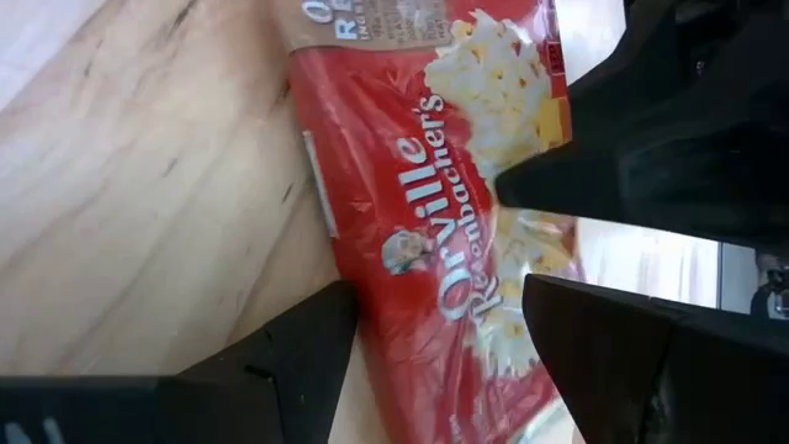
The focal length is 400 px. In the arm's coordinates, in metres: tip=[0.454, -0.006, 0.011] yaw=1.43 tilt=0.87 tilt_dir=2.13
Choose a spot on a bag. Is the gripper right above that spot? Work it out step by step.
Bag: at (425, 296)
Where the gripper would land: (434, 295)
Error right in the picture: about -0.012 m
Error up in the picture: about 0.000 m
Picture right, in the arm's axes = (cos(yaw), sin(yaw)) = (cos(1.43), sin(1.43)) = (0.140, 0.990)
Picture up, in the arm's axes = (-sin(yaw), cos(yaw)) = (-0.990, 0.140)
Move = error right * picture right + error up * picture up = -0.012 * (0.140, 0.990) + 0.000 * (-0.990, 0.140) = (-0.002, -0.012) m
Target = tip + move = (0.454, -0.006) + (-0.002, -0.012) = (0.452, -0.018) m
Length of the move = sqrt((-0.002)^2 + (-0.012)^2) = 0.012 m
Lined up (within 0.02 m)? 0.012 < 0.02, so yes
